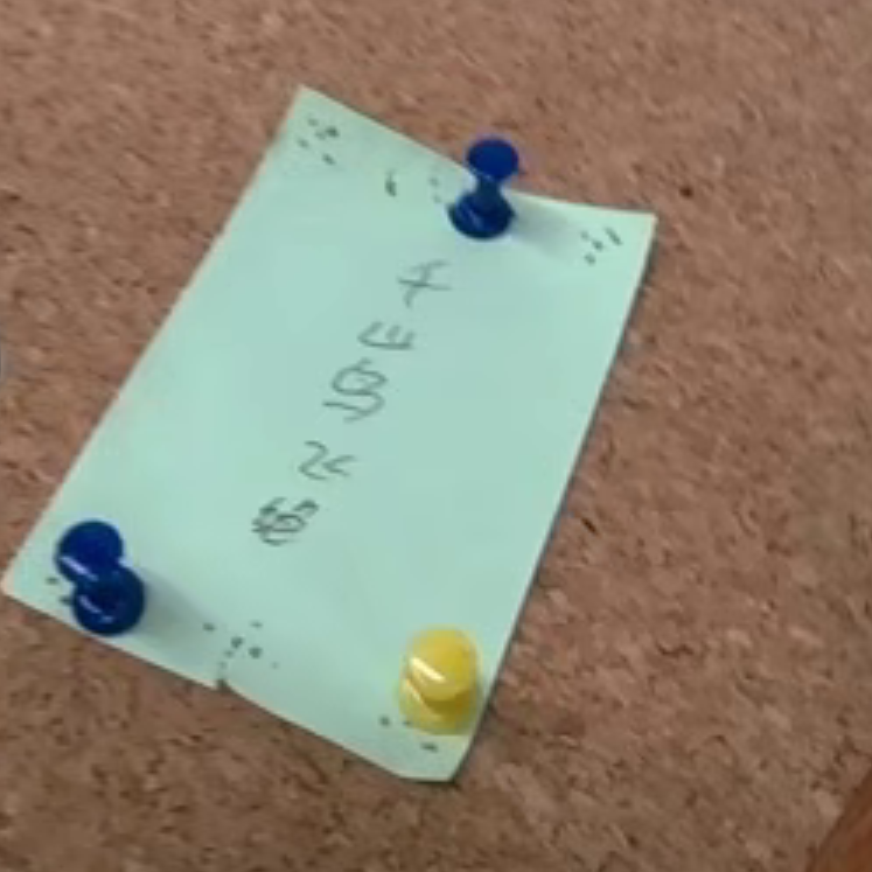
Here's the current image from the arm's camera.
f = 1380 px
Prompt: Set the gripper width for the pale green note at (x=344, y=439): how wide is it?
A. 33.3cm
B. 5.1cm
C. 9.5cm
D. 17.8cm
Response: B

